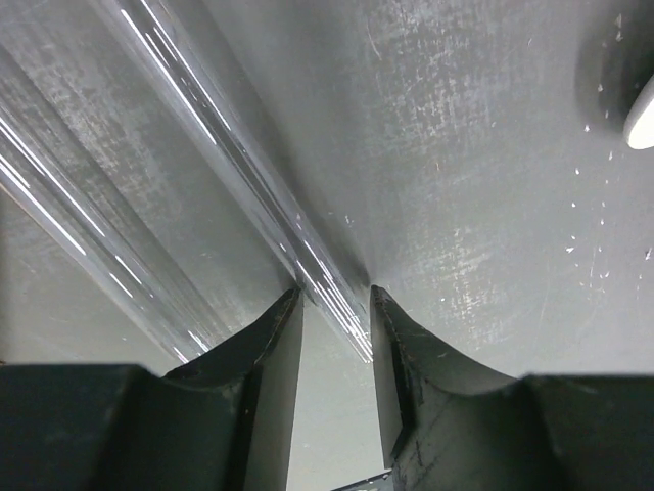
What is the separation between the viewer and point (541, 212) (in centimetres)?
14.8

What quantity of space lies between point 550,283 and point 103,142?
0.175 m

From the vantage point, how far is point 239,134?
0.113 metres

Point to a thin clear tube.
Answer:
(308, 261)

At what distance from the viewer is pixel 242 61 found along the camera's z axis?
4.02 inches

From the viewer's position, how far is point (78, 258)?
126mm

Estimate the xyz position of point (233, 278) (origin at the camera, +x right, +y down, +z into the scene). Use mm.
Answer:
(-35, 11, 141)

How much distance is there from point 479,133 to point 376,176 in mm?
35

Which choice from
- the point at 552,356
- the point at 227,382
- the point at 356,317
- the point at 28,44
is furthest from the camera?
the point at 552,356

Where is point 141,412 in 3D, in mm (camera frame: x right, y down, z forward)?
(-17, 15, 35)

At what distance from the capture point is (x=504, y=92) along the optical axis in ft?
0.390

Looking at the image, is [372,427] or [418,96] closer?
[418,96]

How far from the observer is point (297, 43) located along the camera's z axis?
102 mm

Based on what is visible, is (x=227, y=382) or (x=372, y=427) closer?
(x=227, y=382)

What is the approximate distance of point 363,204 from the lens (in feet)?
0.435

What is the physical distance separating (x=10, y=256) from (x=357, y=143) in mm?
112

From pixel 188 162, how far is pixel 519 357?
178mm

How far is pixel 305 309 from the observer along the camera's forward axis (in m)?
0.155
